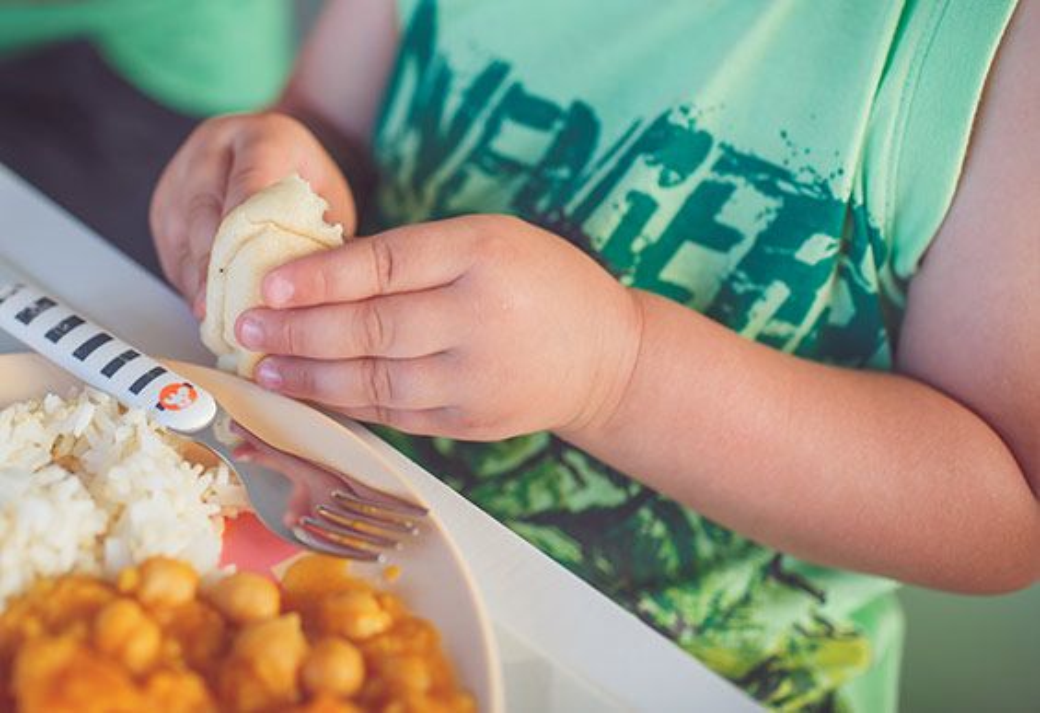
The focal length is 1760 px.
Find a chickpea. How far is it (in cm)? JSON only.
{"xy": [127, 634], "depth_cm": 32.3}
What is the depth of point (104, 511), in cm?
35.5
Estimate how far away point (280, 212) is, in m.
0.387
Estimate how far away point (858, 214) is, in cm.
44.7
